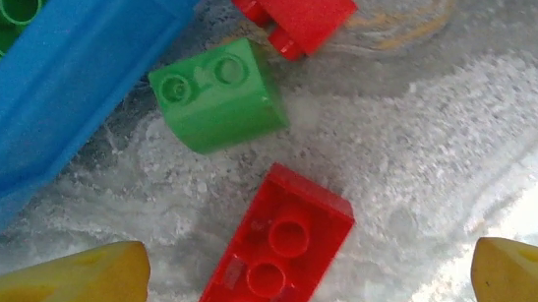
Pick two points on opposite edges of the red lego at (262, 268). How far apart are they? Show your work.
Physical span ≈ 3.2 cm
Opposite edges: (227, 249), (312, 295)
Span in pixels = √((312 − 227)² + (295 − 249)²) = 97 px
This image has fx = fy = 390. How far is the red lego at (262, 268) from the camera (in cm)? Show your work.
Distance = focal length × physical span ÷ span in pixels = 390 × 3.2 ÷ 97 = 12.9 cm
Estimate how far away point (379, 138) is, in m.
0.140
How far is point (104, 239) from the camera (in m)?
0.149
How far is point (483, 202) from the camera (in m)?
0.142
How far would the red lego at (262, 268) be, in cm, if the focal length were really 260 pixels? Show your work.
Distance = focal length × physical span ÷ span in pixels = 260 × 3.2 ÷ 97 = 8.6 cm
